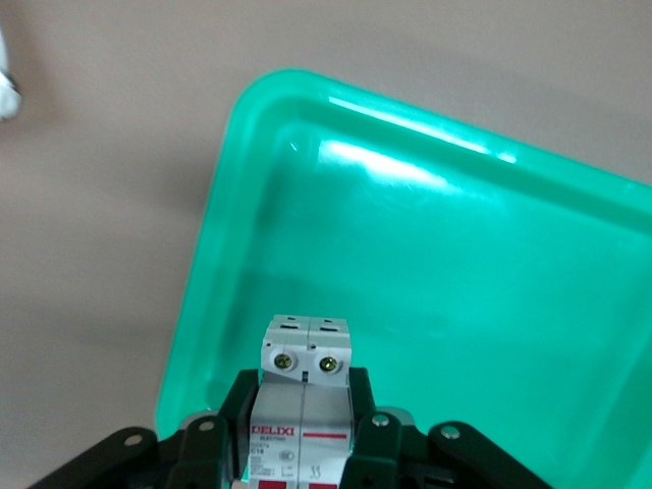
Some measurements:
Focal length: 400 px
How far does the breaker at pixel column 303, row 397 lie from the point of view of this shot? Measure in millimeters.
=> approximately 146 mm
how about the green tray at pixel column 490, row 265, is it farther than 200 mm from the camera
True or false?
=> true
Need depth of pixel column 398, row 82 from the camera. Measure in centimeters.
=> approximately 24.1 cm
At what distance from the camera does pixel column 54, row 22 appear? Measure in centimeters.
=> approximately 23.5 cm
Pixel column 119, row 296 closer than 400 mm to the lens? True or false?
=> true
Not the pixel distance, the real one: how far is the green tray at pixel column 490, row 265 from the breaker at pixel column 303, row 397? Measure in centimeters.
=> approximately 17.1 cm
